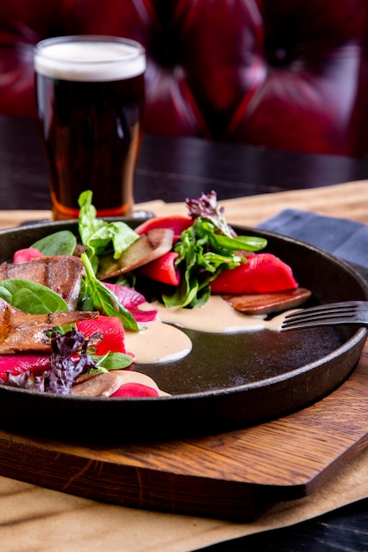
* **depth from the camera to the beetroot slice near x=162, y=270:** 810 mm.
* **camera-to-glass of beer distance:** 913 mm.
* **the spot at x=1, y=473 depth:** 657 mm.
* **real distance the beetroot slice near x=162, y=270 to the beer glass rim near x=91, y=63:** 187 mm.
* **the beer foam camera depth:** 929 mm.
